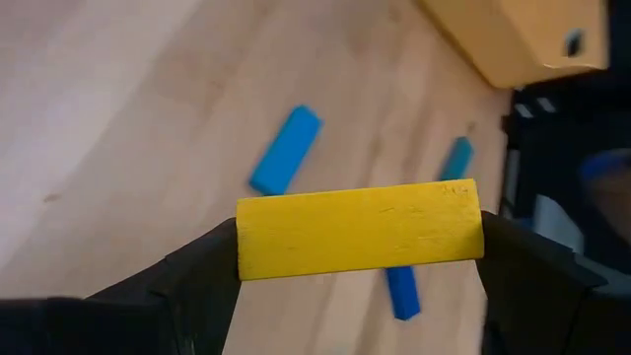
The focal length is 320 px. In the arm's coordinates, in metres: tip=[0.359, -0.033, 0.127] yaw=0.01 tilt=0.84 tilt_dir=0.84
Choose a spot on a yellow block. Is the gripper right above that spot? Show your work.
Yellow block: at (360, 230)
Going straight down, the gripper lands at: (347, 236)
Offset right in the picture ≈ -0.008 m (measured parallel to the ground, though from here the point appears right of the landing spot)
Offset up in the picture ≈ 0.001 m
Picture right, in the arm's axes = (cos(yaw), sin(yaw)) = (cos(0.01), sin(0.01)) = (1.000, 0.010)
Picture up, in the arm's axes = (-sin(yaw), cos(yaw)) = (-0.010, 1.000)
Move = offset right * picture right + offset up * picture up = -0.008 * (1.000, 0.010) + 0.001 * (-0.010, 1.000) = (-0.008, 0.001) m
New position = tip + move = (0.359, -0.033) + (-0.008, 0.001) = (0.351, -0.032) m
Distance to move = sqrt((-0.008)^2 + 0.001^2) = 0.008 m
Lined up (within 0.02 m)? 0.008 < 0.02, so yes
